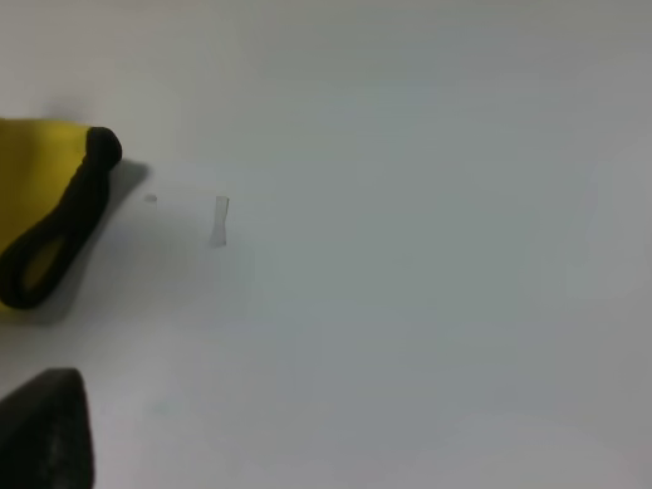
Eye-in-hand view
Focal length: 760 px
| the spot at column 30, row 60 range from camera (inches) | 22.6 |
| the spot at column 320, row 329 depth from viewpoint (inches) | 15.9 |
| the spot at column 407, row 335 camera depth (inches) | 15.7 |
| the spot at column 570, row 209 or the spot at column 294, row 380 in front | spot at column 294, row 380 |
